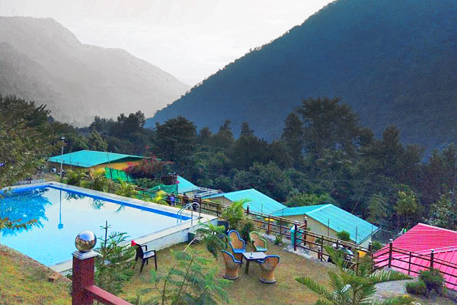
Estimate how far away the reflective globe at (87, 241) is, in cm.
293.0
